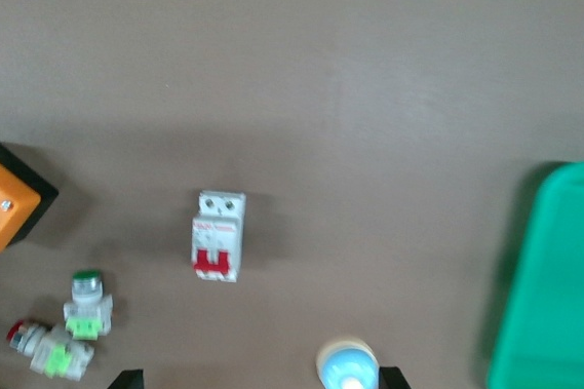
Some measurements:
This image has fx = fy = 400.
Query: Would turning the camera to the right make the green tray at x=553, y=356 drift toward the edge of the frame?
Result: no
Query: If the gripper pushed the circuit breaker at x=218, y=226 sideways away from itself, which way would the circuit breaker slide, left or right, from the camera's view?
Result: left
